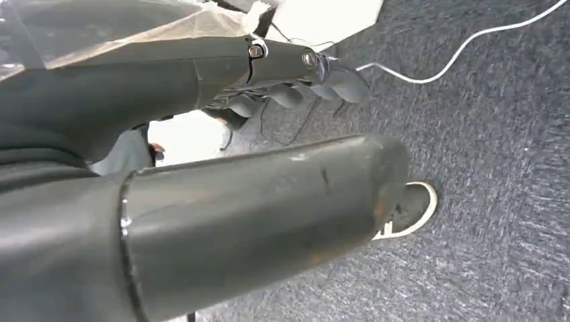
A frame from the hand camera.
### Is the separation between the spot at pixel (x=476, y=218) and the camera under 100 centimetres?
yes

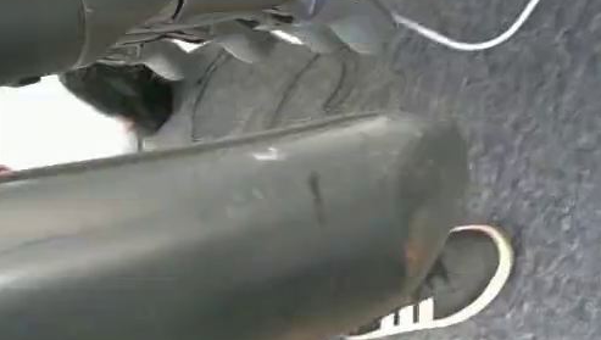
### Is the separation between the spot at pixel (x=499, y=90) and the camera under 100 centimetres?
yes

